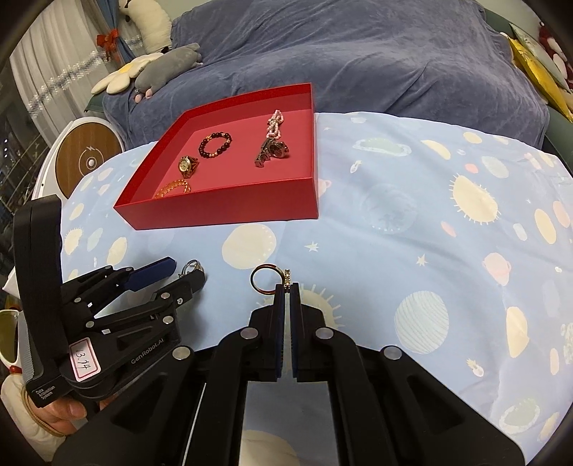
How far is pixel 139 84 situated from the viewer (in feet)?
2.572

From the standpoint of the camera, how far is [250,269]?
0.604 feet

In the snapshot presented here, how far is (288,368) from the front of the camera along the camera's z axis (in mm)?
132

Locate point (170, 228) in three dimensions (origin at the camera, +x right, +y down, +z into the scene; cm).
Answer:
(-13.6, -0.5, 23.3)

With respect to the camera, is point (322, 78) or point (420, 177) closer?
point (420, 177)

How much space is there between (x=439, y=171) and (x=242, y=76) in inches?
30.67

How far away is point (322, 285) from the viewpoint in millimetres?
164

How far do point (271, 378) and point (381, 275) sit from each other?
0.401ft

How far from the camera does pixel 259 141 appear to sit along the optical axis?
297 millimetres

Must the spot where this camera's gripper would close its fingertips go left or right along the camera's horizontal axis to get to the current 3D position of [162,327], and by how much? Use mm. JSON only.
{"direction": "left", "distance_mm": 71}

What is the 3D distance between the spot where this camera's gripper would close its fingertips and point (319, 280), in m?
0.045

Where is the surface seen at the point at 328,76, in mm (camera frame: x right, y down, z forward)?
(141, -524, 594)

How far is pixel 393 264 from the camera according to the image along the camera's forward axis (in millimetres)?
161

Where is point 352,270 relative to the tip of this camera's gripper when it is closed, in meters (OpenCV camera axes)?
(0.050, -0.007, 0.037)

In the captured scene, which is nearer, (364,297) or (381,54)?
(364,297)

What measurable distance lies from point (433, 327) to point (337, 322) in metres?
0.074

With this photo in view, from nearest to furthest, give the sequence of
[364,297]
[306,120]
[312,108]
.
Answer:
[364,297] → [312,108] → [306,120]

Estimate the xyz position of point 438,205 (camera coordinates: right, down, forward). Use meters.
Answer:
(0.148, -0.026, 0.178)

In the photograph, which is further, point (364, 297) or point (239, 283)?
point (239, 283)

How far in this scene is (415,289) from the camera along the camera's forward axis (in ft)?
0.474

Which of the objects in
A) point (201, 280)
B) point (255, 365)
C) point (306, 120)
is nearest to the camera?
point (255, 365)

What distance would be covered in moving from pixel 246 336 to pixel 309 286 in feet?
0.311

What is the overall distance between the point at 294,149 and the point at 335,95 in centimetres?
53.2

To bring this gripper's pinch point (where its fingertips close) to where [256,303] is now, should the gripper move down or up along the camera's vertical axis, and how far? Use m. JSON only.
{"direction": "down", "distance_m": 0.019}

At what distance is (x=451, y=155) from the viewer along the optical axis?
0.713ft

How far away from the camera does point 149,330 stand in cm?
9.9

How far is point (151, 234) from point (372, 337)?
0.259 m
